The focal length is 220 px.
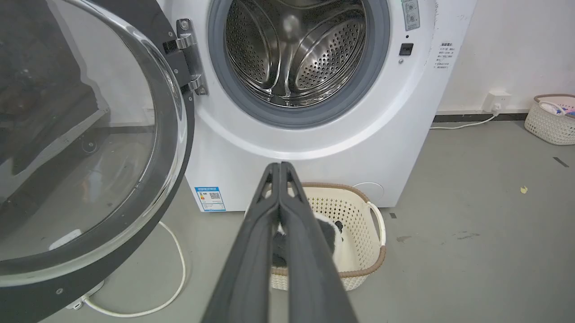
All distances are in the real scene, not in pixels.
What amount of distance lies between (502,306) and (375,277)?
0.291 meters

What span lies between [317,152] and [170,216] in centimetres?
53.4

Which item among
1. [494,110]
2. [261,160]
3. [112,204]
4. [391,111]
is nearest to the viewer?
[112,204]

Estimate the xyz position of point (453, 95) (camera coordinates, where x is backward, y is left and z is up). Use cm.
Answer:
(-102.7, -80.2, 29.0)

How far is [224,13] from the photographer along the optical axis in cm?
38.2

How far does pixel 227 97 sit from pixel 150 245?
508 mm

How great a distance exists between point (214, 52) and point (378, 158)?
44.3 centimetres

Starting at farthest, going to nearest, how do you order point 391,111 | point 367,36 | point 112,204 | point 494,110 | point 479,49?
1. point 494,110
2. point 479,49
3. point 391,111
4. point 367,36
5. point 112,204

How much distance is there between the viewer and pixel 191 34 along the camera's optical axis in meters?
0.400

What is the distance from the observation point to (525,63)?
92.2cm

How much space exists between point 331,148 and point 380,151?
121 millimetres

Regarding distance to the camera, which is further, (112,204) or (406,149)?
(406,149)

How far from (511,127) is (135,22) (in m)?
1.540

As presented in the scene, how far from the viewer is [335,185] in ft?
1.957

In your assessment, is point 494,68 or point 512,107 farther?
point 512,107

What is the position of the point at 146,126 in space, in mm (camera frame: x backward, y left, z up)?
(-345, 220, 48)

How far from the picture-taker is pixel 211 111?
1.626 ft

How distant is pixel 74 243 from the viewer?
10.09 inches

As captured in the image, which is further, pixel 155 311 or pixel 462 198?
pixel 462 198

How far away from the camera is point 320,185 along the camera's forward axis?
600 millimetres

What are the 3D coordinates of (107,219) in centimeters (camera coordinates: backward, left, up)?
(-31.3, 25.9, -9.2)

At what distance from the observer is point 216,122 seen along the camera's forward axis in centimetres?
51.1

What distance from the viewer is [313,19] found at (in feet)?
2.286
